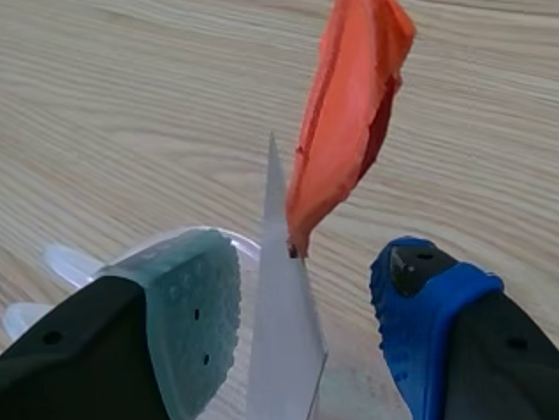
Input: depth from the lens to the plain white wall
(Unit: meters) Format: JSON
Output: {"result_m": null}
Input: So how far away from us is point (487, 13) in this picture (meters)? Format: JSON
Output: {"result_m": 0.269}
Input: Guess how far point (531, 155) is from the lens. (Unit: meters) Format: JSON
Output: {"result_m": 0.235}
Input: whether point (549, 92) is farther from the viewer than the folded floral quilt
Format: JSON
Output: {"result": null}
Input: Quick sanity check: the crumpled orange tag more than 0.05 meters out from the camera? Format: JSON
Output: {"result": true}
